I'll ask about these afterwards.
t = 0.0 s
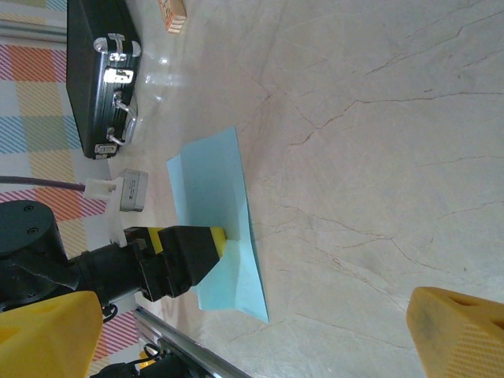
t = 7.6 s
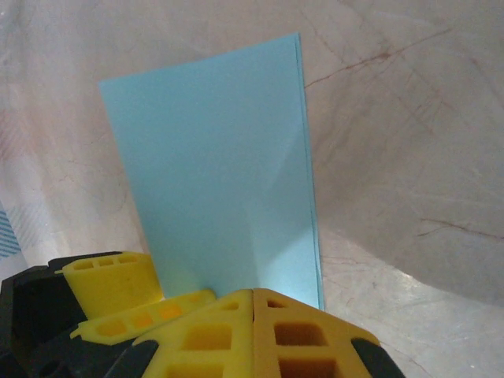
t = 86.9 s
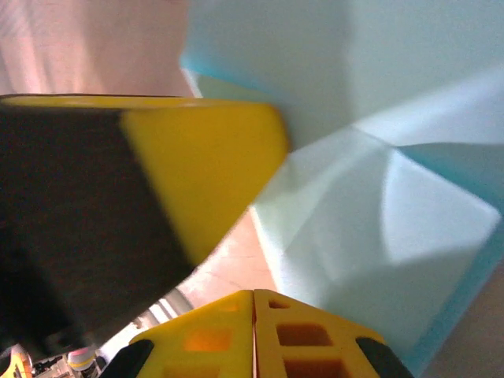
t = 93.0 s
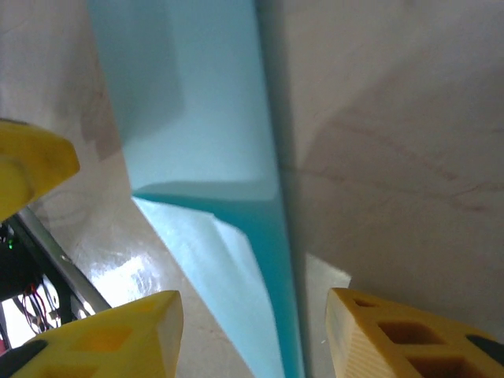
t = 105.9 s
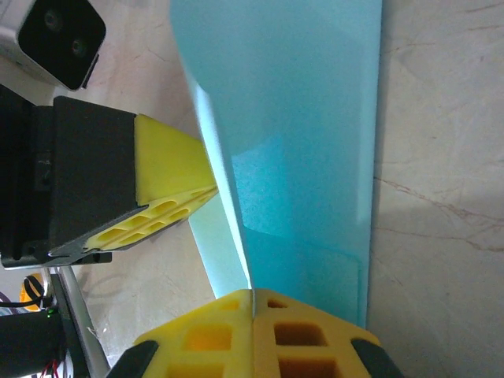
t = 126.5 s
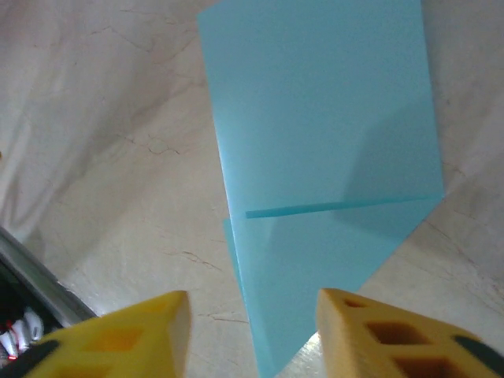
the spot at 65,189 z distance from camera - 11 inches
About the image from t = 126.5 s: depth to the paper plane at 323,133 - 6 inches
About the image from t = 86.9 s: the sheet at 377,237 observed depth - 3 inches
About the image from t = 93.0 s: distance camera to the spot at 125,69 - 6 inches
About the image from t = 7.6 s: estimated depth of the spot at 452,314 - 3 inches
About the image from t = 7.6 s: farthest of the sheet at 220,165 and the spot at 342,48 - the sheet at 220,165
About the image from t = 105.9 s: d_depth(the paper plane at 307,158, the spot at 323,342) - 1 inch
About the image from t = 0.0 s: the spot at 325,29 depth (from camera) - 8 inches
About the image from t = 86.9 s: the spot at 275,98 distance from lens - 3 inches
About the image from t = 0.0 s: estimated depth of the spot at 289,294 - 11 inches
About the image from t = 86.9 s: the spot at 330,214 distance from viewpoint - 3 inches
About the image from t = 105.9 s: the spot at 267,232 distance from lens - 4 inches
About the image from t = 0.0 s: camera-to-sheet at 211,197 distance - 14 inches
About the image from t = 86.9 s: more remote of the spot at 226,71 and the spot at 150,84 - the spot at 150,84
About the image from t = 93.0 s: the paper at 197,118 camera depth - 5 inches
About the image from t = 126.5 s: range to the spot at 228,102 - 6 inches
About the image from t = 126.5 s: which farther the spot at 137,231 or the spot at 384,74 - the spot at 137,231
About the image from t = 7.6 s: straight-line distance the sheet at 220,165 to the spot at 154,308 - 3 inches
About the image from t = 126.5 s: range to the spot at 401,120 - 5 inches
